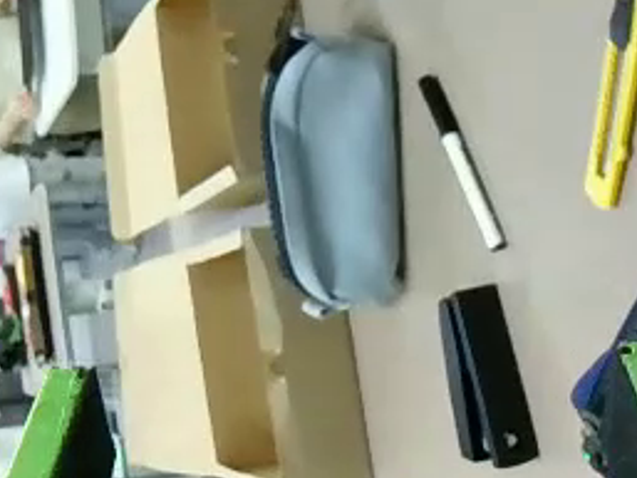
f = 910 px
Input: Width across the light grey zip pouch seen at (330, 105), please.
Output: 9.9 cm
Input: What would the light grey zip pouch seen at (330, 105) measure tip to tip?
Output: 20.6 cm
Input: distance camera the box seen at (182, 80)
Output: 96.6 cm
Input: How far is the light grey zip pouch seen at (330, 105) from where the picture was taken?
Output: 67.2 cm
